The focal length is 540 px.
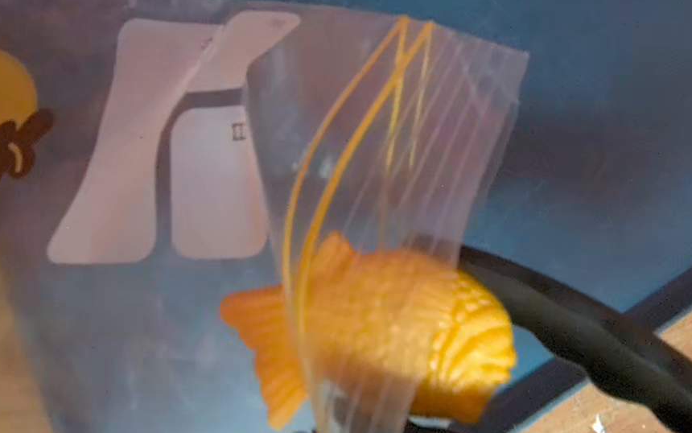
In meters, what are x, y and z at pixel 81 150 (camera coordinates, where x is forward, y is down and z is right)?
(0.161, -0.020, -0.080)

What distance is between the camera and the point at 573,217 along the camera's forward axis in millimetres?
240

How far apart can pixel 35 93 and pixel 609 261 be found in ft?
0.77

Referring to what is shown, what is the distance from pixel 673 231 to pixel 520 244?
9.3 cm

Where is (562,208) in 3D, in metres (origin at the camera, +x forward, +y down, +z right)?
(0.237, -0.005, 0.093)

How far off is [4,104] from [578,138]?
221 mm

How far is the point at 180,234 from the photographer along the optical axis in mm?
175

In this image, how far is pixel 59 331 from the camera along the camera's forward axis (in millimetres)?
162

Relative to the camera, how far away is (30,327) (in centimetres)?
16.0

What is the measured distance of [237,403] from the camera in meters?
0.18

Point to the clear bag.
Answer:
(135, 156)

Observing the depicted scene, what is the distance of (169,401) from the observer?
174 mm

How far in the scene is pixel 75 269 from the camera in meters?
0.16

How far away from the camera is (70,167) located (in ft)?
0.53
